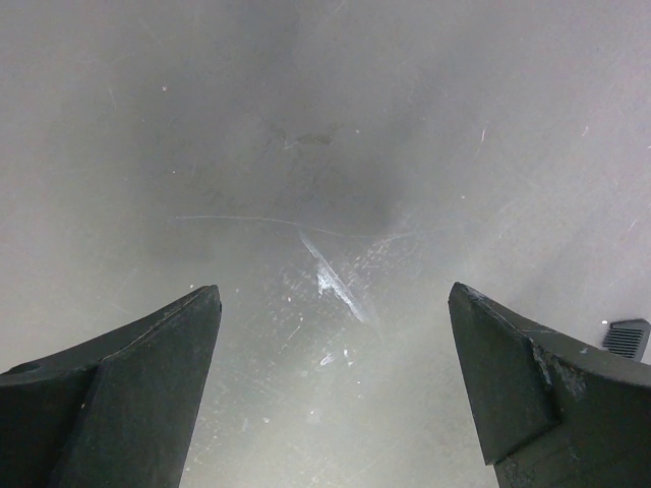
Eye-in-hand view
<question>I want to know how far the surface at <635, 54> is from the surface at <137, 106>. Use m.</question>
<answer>Best guess: 0.212 metres.</answer>
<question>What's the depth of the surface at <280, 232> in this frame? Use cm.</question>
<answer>I'd estimate 16.9 centimetres.</answer>
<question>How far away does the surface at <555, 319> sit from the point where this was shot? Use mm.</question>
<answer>Roughly 222 millimetres.</answer>
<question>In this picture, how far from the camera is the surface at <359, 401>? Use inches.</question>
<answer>Estimated at 8.3 inches.</answer>
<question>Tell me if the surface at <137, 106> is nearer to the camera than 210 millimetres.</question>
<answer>Yep.</answer>
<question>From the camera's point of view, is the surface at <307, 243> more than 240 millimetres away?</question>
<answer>Nope.</answer>
